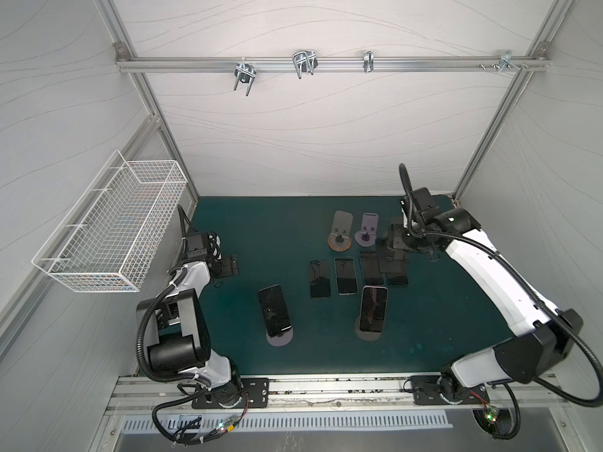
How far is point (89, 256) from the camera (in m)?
0.65
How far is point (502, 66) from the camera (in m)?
0.80
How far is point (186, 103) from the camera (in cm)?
93.5
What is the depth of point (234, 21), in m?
0.77
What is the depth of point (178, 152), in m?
1.07
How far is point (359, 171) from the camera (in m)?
1.22
